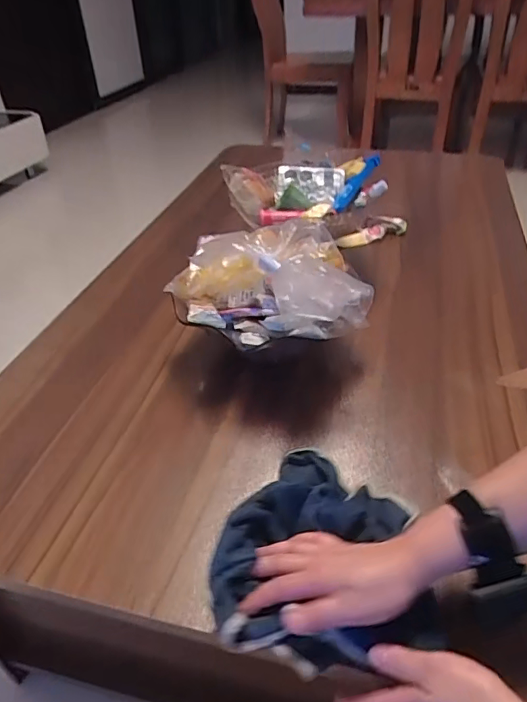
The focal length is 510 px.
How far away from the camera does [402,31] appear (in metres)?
2.189

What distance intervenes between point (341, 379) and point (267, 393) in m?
0.122

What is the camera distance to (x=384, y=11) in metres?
2.223

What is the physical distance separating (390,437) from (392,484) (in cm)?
6.5

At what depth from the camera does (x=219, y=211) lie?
4.132 ft

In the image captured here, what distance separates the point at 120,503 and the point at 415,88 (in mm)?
2479

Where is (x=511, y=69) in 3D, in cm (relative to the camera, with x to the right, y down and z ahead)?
(109.8, -125.1, 226.7)

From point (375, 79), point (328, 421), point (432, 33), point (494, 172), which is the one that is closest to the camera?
point (328, 421)

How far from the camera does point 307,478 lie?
56.6cm

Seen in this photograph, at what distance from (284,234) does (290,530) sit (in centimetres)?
38.7

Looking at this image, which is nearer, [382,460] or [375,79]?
[382,460]

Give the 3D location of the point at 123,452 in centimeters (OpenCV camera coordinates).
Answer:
(-17.1, 12.5, 62.8)

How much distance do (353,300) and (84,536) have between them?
406 millimetres

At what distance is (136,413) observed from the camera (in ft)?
2.198

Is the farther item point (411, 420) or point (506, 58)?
point (506, 58)

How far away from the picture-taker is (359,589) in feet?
1.369

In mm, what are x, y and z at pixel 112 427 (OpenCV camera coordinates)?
(-193, 98, 655)

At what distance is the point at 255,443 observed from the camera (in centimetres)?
64.1

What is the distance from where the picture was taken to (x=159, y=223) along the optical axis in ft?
3.860

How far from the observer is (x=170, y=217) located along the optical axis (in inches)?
47.80

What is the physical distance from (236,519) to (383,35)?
2.467 m

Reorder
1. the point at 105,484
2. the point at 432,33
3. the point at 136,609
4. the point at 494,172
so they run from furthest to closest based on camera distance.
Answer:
the point at 432,33 > the point at 494,172 > the point at 105,484 > the point at 136,609

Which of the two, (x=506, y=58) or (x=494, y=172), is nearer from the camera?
(x=494, y=172)
